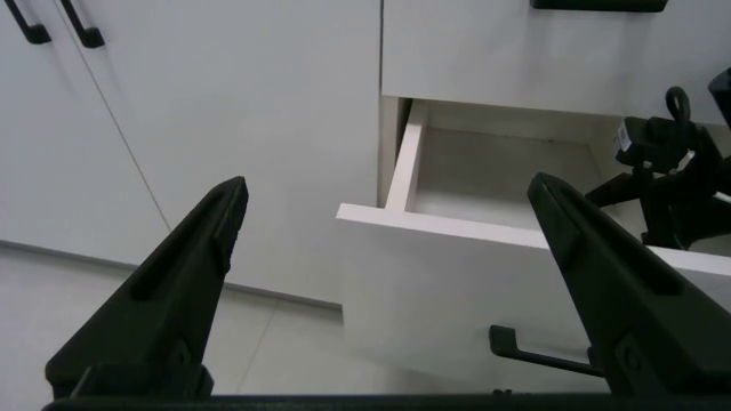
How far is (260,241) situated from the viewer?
2.113 ft

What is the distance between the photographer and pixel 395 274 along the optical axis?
30.9cm

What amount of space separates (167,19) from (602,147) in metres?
0.650

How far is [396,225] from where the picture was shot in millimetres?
274

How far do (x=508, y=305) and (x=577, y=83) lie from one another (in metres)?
0.244

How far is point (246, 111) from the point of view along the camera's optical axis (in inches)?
18.93

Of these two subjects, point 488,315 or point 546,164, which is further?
point 546,164

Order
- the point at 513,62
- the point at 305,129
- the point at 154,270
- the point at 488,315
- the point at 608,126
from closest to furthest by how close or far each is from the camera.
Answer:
the point at 154,270 → the point at 488,315 → the point at 513,62 → the point at 305,129 → the point at 608,126

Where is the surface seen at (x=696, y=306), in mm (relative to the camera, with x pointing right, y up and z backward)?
(69, -19, -75)

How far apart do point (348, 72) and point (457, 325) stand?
29.3cm

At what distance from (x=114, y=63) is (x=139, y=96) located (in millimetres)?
47

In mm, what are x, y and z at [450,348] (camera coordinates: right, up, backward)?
(89, -136, -368)

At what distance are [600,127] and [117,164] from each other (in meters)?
0.795

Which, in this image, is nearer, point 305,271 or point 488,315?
point 488,315

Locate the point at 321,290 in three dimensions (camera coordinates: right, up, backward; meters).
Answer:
(-0.074, -0.148, -0.696)

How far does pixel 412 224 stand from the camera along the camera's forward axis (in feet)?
0.901

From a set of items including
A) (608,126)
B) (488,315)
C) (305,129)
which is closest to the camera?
(488,315)

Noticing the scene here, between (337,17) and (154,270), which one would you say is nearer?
(154,270)

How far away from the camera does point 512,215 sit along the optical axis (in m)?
0.533

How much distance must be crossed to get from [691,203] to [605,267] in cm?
32.2

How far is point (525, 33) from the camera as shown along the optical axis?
0.359 meters

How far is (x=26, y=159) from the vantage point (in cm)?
64.0

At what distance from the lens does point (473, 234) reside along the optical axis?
26.6cm
